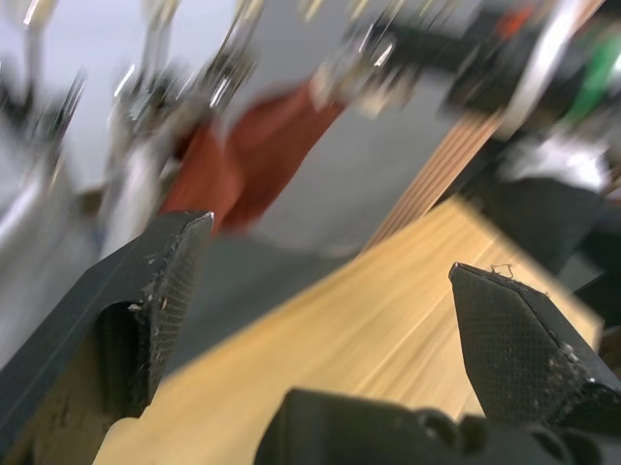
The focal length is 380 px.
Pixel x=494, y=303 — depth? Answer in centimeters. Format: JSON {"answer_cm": 8.8}
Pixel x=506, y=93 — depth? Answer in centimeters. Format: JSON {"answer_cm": 22.0}
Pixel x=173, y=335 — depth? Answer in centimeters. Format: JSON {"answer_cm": 7.7}
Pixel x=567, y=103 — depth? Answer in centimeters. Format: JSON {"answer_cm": 21.5}
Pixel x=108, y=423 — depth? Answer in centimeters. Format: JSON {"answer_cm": 6.7}
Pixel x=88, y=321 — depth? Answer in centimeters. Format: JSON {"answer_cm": 5.9}
